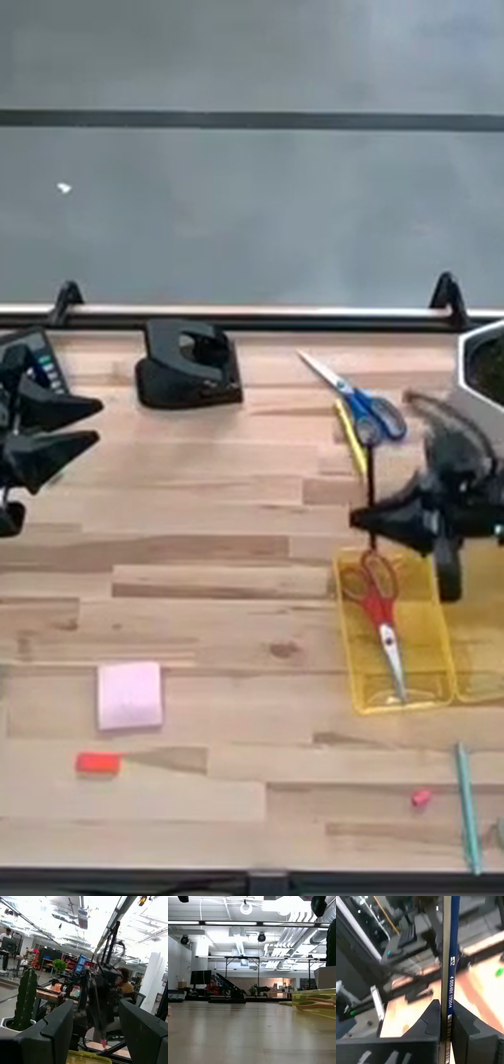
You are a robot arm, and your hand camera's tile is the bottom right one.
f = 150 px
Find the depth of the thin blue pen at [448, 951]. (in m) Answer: 0.072m
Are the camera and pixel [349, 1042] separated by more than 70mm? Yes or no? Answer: no
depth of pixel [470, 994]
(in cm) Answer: 52.0cm
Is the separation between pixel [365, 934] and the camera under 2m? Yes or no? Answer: no
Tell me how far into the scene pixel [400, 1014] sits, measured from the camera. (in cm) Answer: 62.2cm
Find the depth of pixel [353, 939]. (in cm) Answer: 307.4cm
